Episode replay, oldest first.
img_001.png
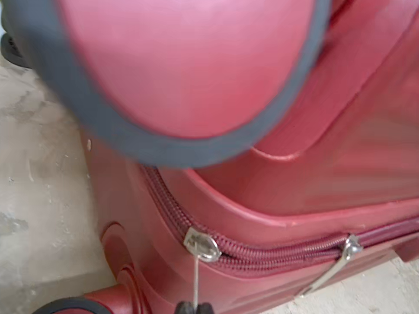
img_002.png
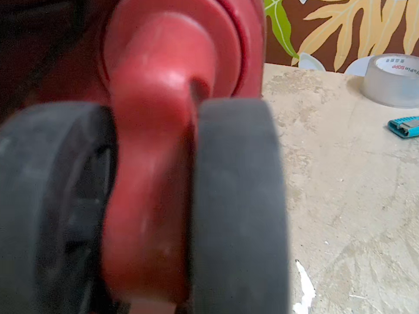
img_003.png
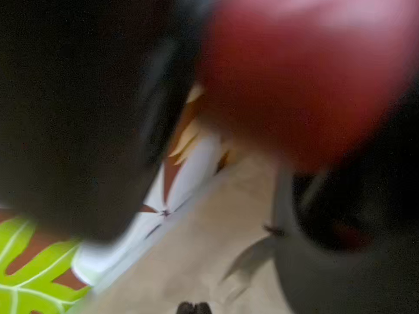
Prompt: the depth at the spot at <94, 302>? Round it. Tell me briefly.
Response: About 0.29 m from the camera.

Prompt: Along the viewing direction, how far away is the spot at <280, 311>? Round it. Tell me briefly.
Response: Approximately 0.21 m.

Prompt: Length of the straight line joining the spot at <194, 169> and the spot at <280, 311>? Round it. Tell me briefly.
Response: Around 0.20 m, point to point.

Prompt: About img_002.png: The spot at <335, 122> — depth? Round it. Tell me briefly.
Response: Looks like 0.45 m.

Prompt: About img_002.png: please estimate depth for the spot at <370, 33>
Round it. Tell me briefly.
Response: 0.57 m from the camera.

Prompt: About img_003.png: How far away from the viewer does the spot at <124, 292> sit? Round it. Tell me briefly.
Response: Roughly 0.28 m.

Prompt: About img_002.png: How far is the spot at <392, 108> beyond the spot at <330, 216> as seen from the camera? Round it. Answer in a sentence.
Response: It's 0.16 m deeper.

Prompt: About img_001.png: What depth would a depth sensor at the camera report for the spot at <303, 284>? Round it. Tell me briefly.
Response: 0.19 m from the camera.

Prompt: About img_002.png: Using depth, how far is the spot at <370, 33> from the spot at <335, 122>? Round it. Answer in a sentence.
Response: That's roughly 0.24 m.

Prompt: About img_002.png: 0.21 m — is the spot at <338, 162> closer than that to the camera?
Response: Nope.

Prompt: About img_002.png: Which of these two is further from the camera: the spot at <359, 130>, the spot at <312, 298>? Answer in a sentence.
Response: The spot at <359, 130> is the farther one.

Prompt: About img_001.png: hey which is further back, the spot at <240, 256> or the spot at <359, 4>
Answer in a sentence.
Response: The spot at <240, 256> is further away.

